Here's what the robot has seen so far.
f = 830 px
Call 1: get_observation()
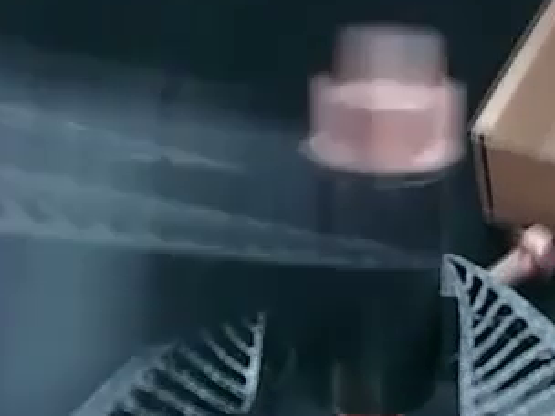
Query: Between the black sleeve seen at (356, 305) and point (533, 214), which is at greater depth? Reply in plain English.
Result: Looking at the black sleeve seen at (356, 305) and point (533, 214), the one further back is point (533, 214).
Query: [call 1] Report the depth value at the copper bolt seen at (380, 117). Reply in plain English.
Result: In camera coordinates, the copper bolt seen at (380, 117) has a depth of 4.3 inches.
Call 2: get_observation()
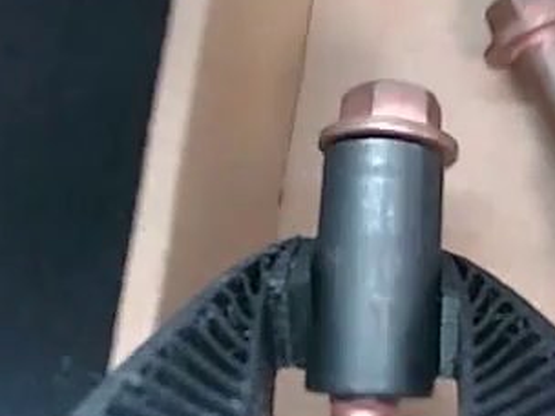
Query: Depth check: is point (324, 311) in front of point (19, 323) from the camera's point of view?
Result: Yes.
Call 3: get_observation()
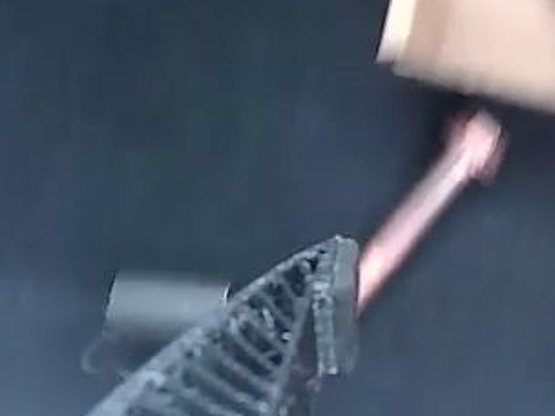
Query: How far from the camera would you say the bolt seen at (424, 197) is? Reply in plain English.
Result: Seen from the camera, the bolt seen at (424, 197) lies at a depth of 8.6 inches.
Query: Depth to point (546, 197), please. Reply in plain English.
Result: The depth of point (546, 197) is 8.6 inches.
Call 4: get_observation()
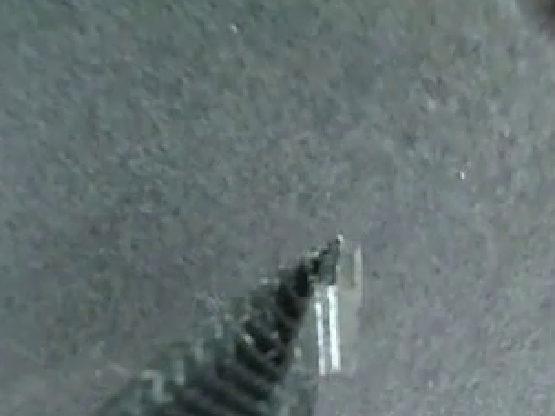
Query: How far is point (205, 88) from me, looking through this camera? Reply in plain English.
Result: The camera sees point (205, 88) at a depth of 6.8 inches.
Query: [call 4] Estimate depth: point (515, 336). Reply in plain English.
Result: The z-distance from the camera to point (515, 336) is 7.6 inches.
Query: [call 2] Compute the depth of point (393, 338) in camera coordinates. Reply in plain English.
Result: Measured from the camera, point (393, 338) is 4.5 inches away.
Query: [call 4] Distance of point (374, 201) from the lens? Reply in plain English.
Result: Measured from the camera, point (374, 201) is 7.2 inches away.
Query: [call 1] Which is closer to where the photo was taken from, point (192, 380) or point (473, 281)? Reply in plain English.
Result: Of point (192, 380) and point (473, 281), the camera is closer to point (192, 380).
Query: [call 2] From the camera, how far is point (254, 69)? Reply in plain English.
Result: Point (254, 69) sits 5.7 inches from the camera.
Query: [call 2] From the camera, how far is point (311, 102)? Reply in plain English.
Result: The distance between the lens and point (311, 102) is 6.2 inches.
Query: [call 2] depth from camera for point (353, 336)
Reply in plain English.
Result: The distance from the camera to point (353, 336) comes out to 4.5 inches.
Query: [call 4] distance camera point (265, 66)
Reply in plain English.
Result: The range from the camera to point (265, 66) is 6.7 inches.
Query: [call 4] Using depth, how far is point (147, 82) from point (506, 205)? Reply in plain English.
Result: A string stretched from point (147, 82) to point (506, 205) would measure 3.2 inches.
